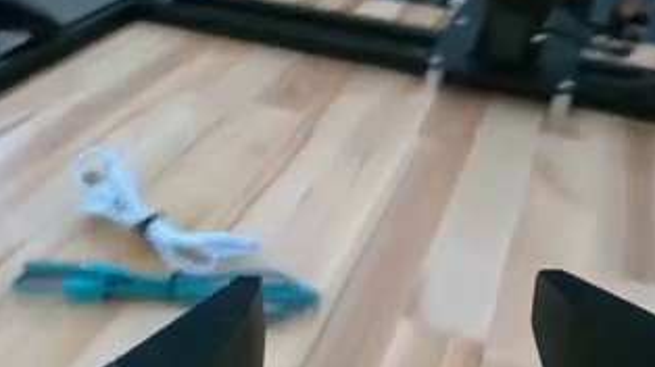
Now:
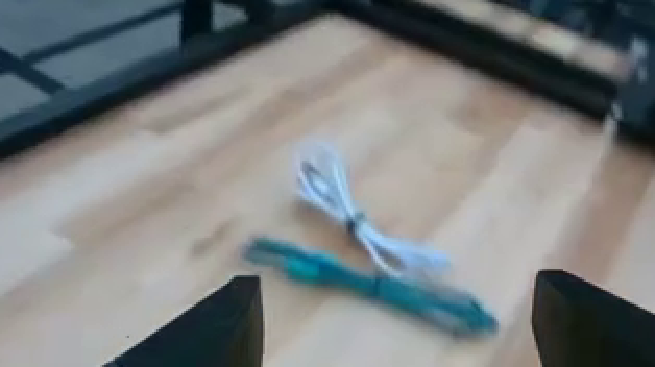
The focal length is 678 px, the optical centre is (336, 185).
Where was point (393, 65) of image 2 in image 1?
[200, 61]
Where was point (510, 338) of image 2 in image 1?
[332, 312]
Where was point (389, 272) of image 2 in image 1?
[187, 268]
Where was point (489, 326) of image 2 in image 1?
[311, 302]
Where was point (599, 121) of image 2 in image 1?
[422, 75]
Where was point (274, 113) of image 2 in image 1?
[64, 131]
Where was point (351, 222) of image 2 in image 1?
[143, 225]
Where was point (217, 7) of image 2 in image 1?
[0, 35]
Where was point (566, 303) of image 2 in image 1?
on the gripper
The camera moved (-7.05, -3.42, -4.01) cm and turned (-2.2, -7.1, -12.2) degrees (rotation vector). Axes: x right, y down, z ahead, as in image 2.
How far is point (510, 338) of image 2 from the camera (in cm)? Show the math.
Same point in image 1: (332, 312)
Lens distortion: small
Corrected for the turn = (332, 312) rotated by (2.2, 7.1, 12.2) degrees = (391, 291)
Disparity in x = 391 - 510 = -119 px
Pixels from centre = 391 - 336 = 55 px
Depth = (focal length * move right - pixels from centre * move ahead) / disparity = (678 * (-7.05) - 55 * (-4.01)) / (-119) = (-4779.9 - (-220.55)) / (-119) = -4559.35 / (-119) = 38.3 cm
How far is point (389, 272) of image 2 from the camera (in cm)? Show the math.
Same point in image 1: (187, 268)
Lens distortion: small
Corrected for the turn = (187, 268) rotated by (2.2, 7.1, 12.2) degrees = (262, 217)
Disparity in x = 262 - 389 = -127 px
Pixels from centre = 262 - 336 = -74 px
Depth = (focal length * move right - pixels from centre * move ahead) / disparity = (678 * (-7.05) - (-74) * (-4.01)) / (-127) = (-4779.9 - 296.74) / (-127) = -5076.64 / (-127) = 40.0 cm
